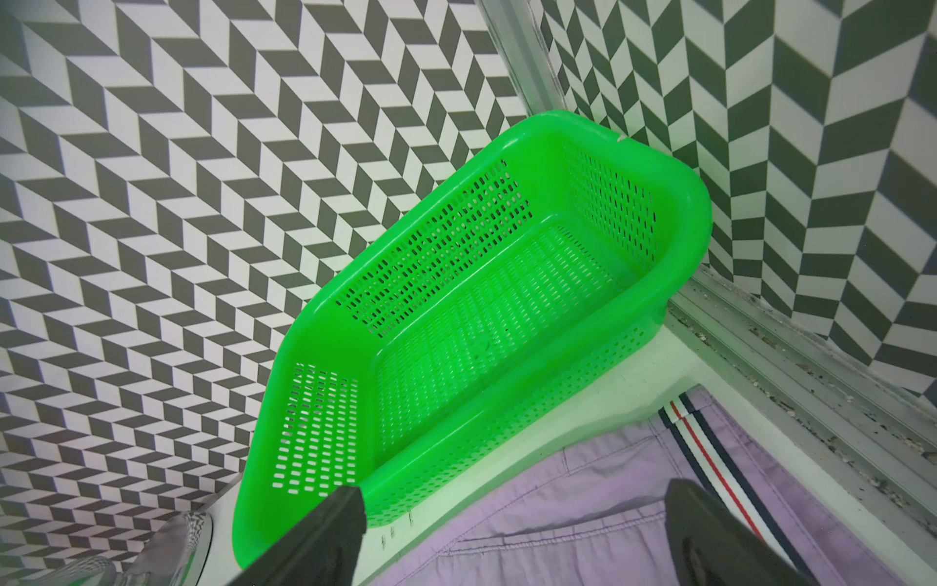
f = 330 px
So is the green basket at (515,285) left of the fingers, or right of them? Right
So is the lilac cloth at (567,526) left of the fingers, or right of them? Right
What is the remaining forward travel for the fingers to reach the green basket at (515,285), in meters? 0.258 m
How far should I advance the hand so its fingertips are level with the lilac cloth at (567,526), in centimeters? 6.6 cm
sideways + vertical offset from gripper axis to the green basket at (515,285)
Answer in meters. 0.033 m right, 0.055 m down
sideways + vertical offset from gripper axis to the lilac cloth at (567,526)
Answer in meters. 0.051 m right, 0.125 m down
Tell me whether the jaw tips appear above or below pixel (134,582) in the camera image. Above
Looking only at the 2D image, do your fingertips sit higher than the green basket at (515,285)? No
